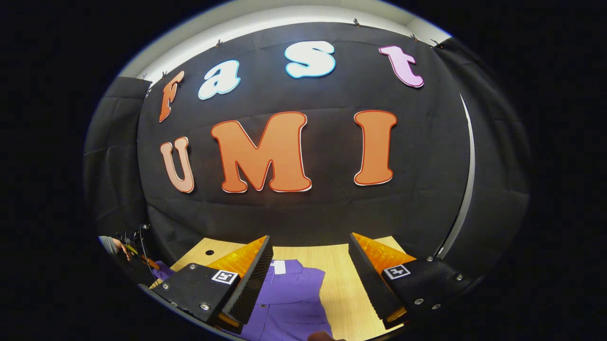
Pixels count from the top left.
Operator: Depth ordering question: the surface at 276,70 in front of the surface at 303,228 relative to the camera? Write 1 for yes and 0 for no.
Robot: 1
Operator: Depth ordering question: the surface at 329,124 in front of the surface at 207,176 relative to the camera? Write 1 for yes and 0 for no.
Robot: 1
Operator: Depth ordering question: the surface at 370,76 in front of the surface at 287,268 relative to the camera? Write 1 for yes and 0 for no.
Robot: 1
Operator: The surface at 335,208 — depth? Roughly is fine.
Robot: 22 inches
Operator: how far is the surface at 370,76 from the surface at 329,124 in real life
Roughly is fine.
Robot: 11 inches
